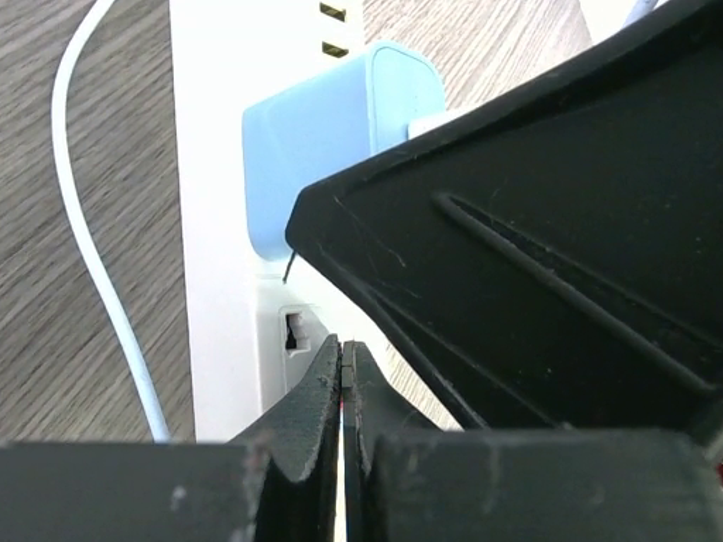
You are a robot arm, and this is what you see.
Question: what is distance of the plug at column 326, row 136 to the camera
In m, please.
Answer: 0.121 metres.

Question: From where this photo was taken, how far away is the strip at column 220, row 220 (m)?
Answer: 0.145 metres.

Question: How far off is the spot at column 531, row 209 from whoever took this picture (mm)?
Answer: 80 millimetres.

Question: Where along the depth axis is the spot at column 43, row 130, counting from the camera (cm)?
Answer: 13.0 centimetres.

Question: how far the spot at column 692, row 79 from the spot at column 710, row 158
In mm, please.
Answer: 10 millimetres.

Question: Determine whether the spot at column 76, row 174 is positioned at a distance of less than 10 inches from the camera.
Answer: Yes.

